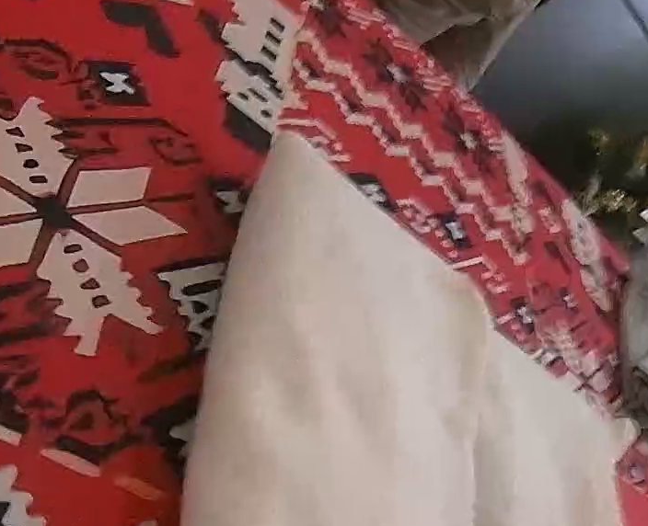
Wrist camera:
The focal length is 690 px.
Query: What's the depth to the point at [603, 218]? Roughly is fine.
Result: 156 cm
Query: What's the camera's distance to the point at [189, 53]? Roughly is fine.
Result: 30 cm
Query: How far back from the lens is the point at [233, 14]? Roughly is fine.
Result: 35 cm
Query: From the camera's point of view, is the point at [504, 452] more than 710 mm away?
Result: no
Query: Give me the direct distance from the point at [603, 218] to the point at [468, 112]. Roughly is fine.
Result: 116 cm
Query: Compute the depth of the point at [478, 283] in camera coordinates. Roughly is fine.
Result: 40 cm
